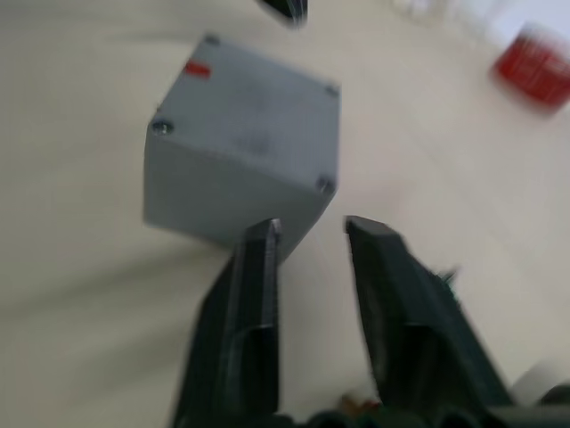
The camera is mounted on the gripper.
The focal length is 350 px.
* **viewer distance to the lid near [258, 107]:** 13.0 centimetres
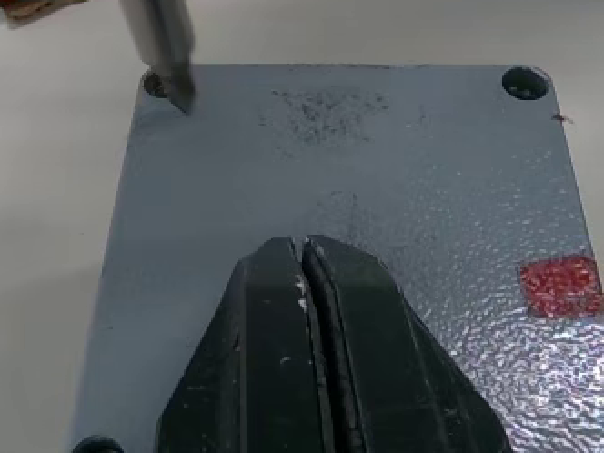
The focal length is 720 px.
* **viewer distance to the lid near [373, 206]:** 10.8 centimetres
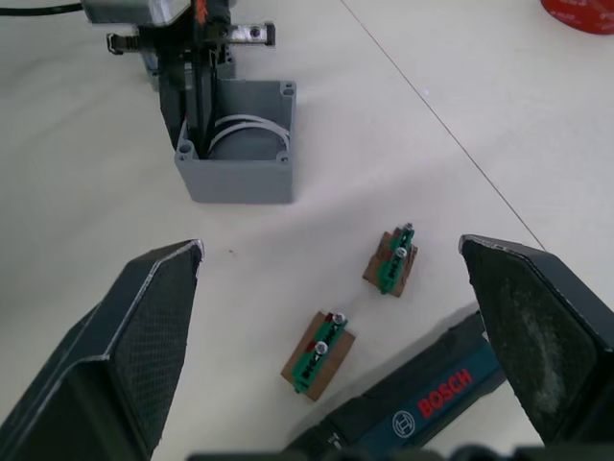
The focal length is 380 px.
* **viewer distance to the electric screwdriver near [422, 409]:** 18.5 centimetres
